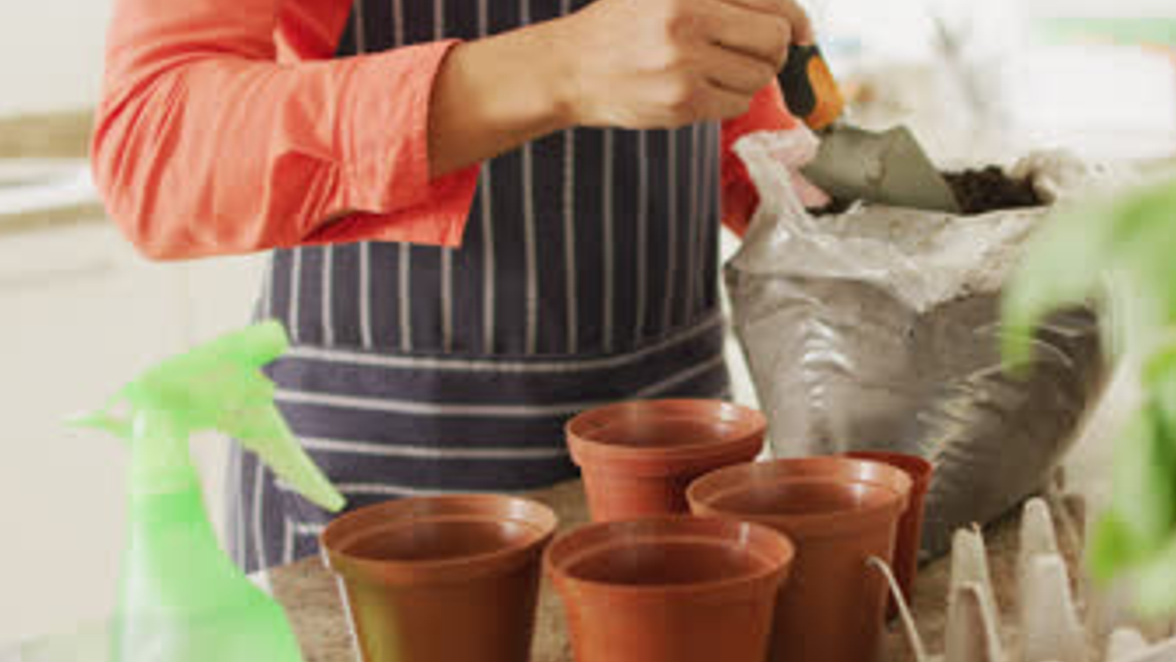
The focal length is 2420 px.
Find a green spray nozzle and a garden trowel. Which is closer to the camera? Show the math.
Green spray nozzle: pixel (225, 404), depth: about 117.9 cm
Garden trowel: pixel (820, 92), depth: about 156.3 cm
Depths: 117.9 < 156.3
Answer: green spray nozzle
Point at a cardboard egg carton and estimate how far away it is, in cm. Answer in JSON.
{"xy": [1044, 642], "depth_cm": 121.1}
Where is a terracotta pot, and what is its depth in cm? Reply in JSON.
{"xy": [670, 639], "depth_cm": 112.4}
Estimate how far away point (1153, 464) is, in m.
0.836
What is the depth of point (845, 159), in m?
1.546
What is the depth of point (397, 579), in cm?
116.1
